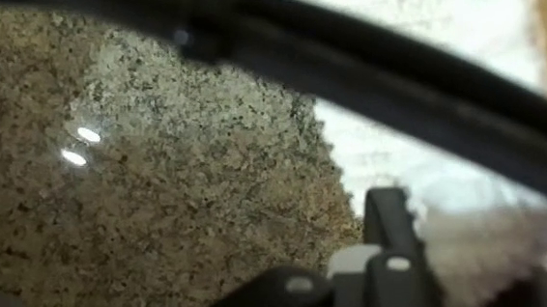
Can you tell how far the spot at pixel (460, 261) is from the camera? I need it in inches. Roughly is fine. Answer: It's roughly 5 in from the lens.
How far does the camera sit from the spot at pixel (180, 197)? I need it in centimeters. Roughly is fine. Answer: It's 86 cm away.
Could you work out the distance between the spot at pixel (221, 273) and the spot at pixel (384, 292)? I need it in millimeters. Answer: My estimate is 768 mm.
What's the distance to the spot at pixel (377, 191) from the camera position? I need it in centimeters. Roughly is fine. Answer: It's roughly 15 cm from the lens.
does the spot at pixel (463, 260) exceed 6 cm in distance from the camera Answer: Yes
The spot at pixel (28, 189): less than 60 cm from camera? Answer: No
